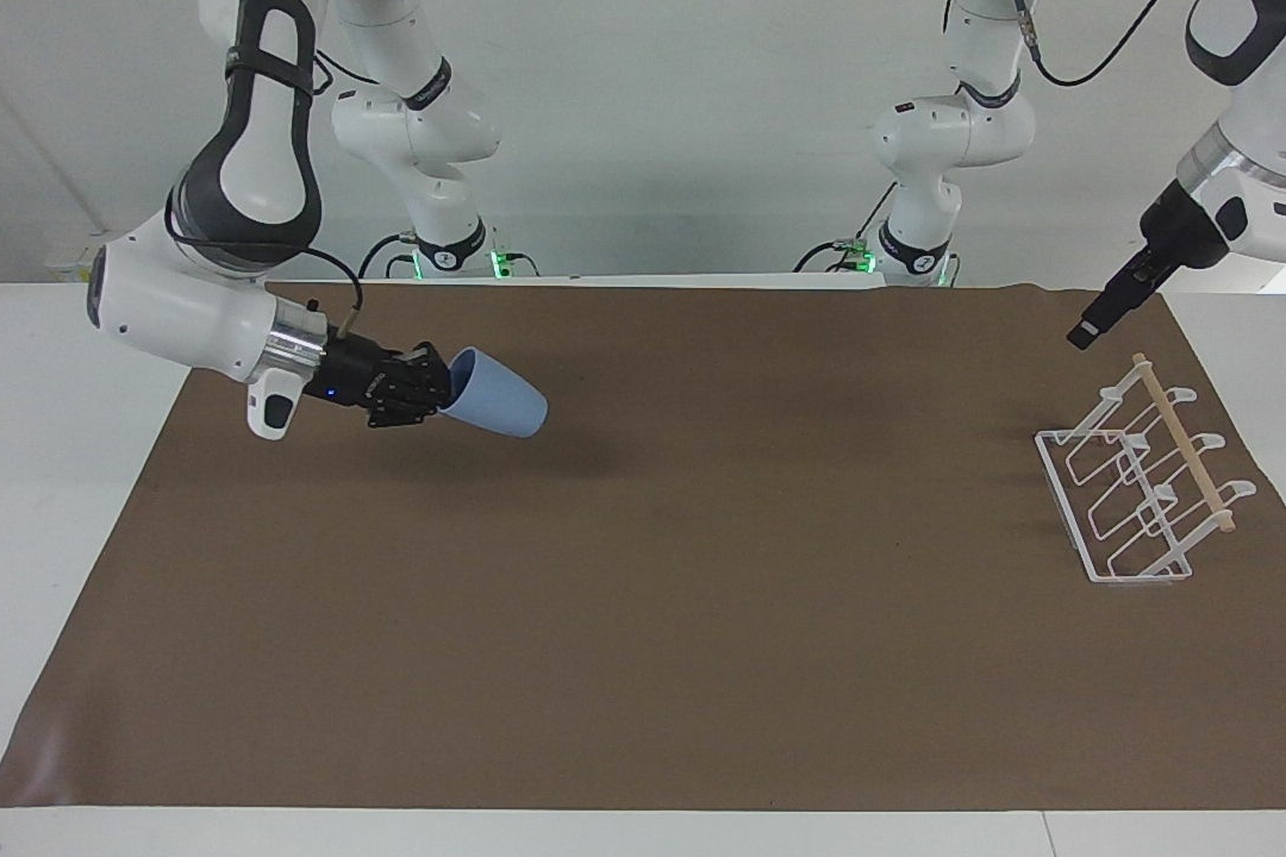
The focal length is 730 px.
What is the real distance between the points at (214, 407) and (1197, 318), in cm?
157.3
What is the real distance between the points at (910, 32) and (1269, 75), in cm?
115.0
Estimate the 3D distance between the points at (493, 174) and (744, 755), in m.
1.46
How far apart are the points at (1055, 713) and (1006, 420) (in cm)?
42.1
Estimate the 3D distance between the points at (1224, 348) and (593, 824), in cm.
120.1
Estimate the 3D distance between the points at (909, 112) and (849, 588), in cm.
71.1
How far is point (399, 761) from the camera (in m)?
0.81
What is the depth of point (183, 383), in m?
1.10
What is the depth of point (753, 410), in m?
1.10
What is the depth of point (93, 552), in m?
0.94
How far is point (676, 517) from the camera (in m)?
0.99
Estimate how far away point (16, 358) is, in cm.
111.9
